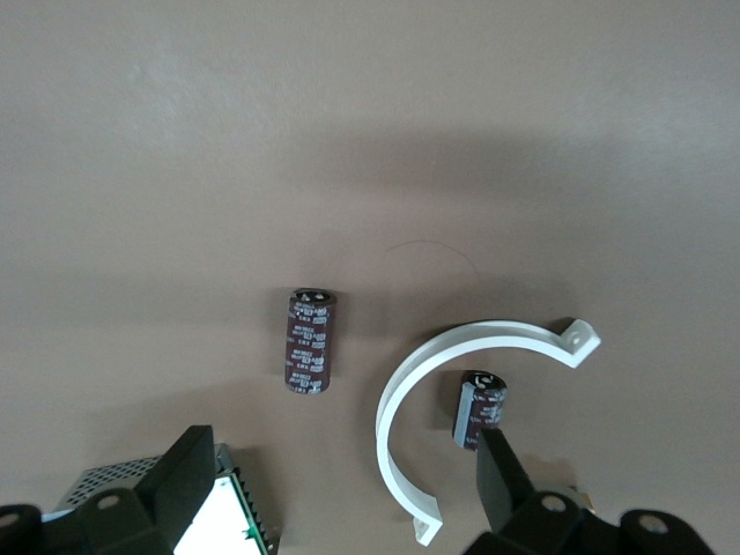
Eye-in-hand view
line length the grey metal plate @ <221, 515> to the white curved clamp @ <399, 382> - 148 mm
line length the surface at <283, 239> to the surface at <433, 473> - 207 mm
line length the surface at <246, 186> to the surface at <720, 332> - 335 mm
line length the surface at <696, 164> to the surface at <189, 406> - 368 mm
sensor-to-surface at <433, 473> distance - 339 mm
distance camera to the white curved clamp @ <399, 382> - 292 mm
